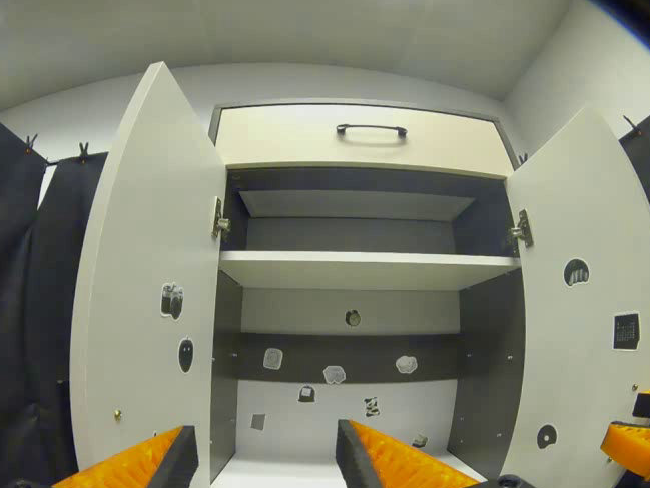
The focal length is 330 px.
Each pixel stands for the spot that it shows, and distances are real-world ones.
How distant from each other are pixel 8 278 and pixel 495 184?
3.759 ft

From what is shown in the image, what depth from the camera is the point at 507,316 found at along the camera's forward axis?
382mm

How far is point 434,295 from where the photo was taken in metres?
0.568

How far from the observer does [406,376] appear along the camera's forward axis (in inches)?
20.27

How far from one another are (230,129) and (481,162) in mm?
386

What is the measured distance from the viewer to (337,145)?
17.49 inches

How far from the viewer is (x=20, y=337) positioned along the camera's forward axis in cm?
51.6

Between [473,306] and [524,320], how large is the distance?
0.529 feet

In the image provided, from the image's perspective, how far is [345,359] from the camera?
520mm

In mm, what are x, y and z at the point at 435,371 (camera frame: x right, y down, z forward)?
(212, 251, 519)

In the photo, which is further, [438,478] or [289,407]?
[289,407]

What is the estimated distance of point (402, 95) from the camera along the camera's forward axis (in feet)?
4.882

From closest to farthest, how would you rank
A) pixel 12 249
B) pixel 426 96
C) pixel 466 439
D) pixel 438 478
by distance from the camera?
pixel 438 478 → pixel 466 439 → pixel 12 249 → pixel 426 96

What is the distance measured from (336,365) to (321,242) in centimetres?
27.7

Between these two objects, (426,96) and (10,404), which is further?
(426,96)

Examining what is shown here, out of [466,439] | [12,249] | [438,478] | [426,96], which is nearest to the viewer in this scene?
[438,478]

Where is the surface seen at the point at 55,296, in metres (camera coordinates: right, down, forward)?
(-0.733, 0.143, 0.640)

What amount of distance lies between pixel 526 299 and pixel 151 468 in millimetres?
417

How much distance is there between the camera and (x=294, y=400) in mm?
494

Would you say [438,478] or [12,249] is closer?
[438,478]

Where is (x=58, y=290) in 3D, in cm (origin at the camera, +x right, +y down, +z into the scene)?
(-73.0, 12.5, 65.2)

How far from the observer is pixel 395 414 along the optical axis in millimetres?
491

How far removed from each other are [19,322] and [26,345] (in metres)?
0.078
